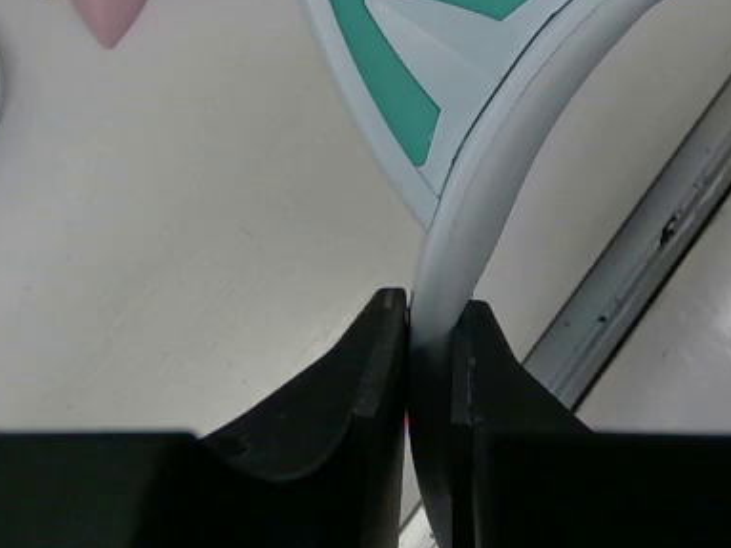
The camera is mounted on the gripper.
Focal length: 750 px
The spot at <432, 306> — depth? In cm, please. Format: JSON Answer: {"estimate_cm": 12.7}
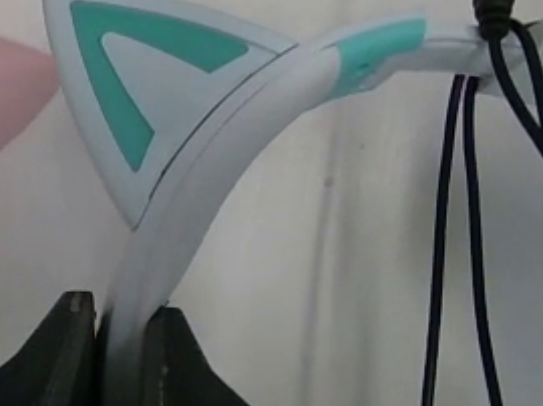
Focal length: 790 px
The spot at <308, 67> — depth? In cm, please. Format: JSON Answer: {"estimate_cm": 16.1}
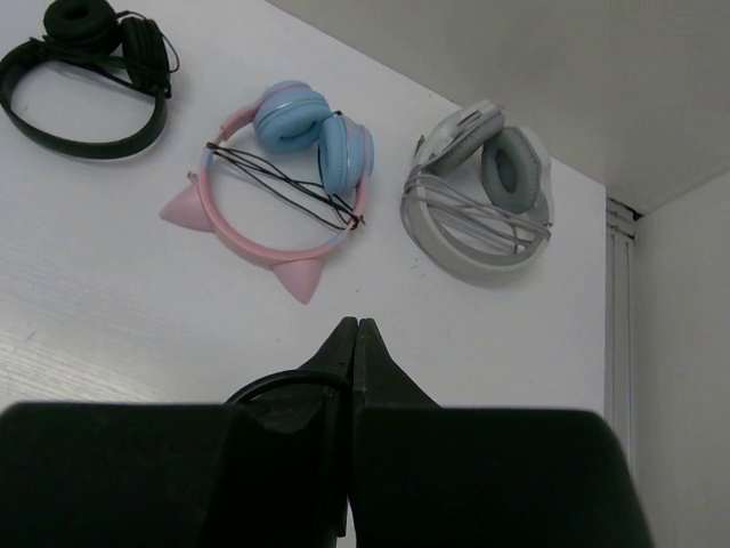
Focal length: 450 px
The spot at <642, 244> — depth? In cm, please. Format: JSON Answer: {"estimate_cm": 74.2}
